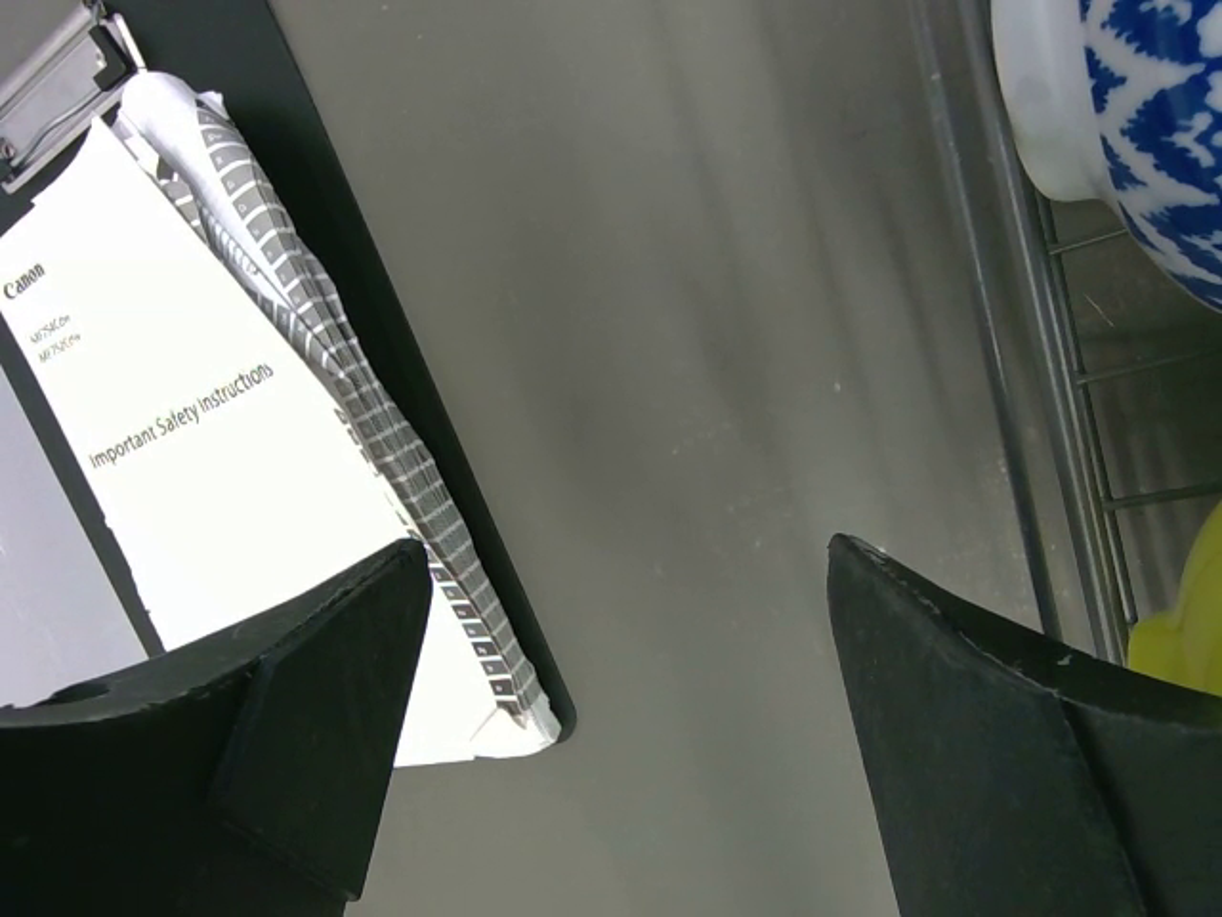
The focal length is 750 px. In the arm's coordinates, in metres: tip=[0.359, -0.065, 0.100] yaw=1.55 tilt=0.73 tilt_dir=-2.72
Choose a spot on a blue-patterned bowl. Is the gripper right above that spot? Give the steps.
Blue-patterned bowl: pixel (1110, 81)
Where the gripper would land: (727, 466)
Gap right in the image ≈ 0.071 m
Gap up in the image ≈ 0.078 m
Image right, in the arm's axes = (cos(yaw), sin(yaw)) = (cos(1.55), sin(1.55)) = (0.021, 1.000)
Image up, in the arm's axes = (-sin(yaw), cos(yaw)) = (-1.000, 0.021)
Move = gap right × image right + gap up × image up = 0.071 × (0.021, 1.000) + 0.078 × (-1.000, 0.021) = (-0.077, 0.073) m
Goal = tip + move = (0.359, -0.065) + (-0.077, 0.073) = (0.282, 0.008) m
Distance to move = √((-0.077)² + 0.073²) = 0.106 m
Lined up (within 0.02 m)? 0.106 ≥ 0.02, so no
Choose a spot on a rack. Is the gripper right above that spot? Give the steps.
Rack: pixel (1110, 449)
Where the gripper would land: (727, 466)
Gap right in the image ≈ 0.099 m
Gap up in the image ≈ 0.012 m
Image right, in the arm's axes = (cos(yaw), sin(yaw)) = (cos(1.55), sin(1.55)) = (0.021, 1.000)
Image up, in the arm's axes = (-sin(yaw), cos(yaw)) = (-1.000, 0.021)
Move = gap right × image right + gap up × image up = 0.099 × (0.021, 1.000) + 0.012 × (-1.000, 0.021) = (-0.010, 0.099) m
Goal = tip + move = (0.359, -0.065) + (-0.010, 0.099) = (0.349, 0.034) m
Distance to move = √((-0.010)² + 0.099²) = 0.100 m
Lined up (within 0.02 m)? 0.100 ≥ 0.02, so no
